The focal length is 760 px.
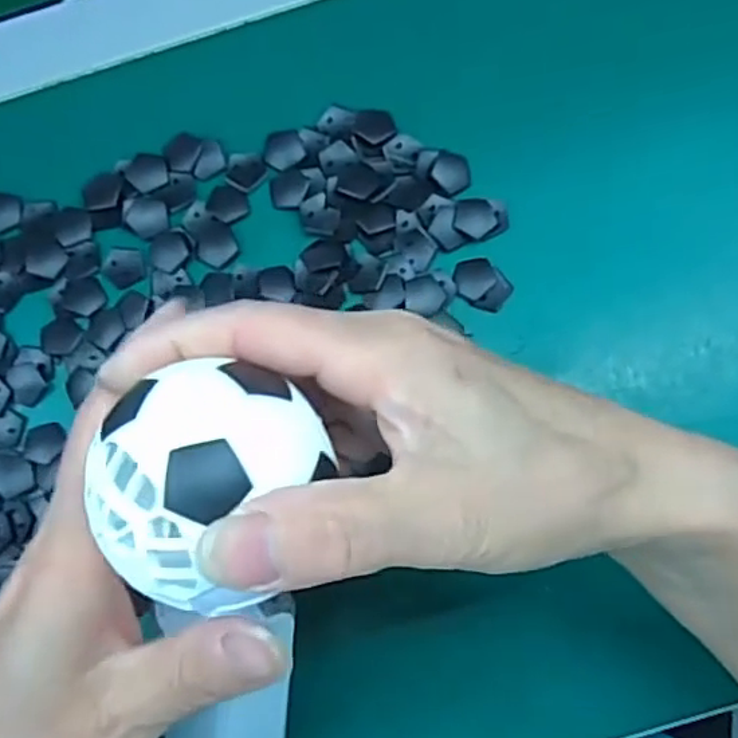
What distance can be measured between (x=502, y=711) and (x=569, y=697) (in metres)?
0.03

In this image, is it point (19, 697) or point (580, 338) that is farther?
point (580, 338)

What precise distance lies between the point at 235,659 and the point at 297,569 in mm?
41

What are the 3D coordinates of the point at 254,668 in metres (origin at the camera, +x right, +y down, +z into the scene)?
(-0.028, 0.073, 0.179)

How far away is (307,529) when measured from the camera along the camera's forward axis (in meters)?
0.16

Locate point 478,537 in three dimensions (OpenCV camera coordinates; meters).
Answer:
(0.024, 0.038, 0.171)

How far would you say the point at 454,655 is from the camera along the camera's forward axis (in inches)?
12.61

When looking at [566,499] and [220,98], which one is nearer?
[566,499]

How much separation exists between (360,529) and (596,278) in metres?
0.22

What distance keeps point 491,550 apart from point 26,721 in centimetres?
12.5

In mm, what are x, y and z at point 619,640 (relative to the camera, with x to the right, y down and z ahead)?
(101, 113, 317)

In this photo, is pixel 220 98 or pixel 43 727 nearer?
pixel 43 727

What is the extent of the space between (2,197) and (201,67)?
110 mm

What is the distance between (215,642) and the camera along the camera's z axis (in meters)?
0.18

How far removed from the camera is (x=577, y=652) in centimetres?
31.8

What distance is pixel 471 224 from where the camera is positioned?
1.112ft

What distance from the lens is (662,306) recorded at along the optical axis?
33.9 cm

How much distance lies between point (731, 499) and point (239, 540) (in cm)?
12.3

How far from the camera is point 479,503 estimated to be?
0.17 m

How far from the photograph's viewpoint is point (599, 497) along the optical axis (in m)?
0.18

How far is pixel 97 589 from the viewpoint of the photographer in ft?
0.62
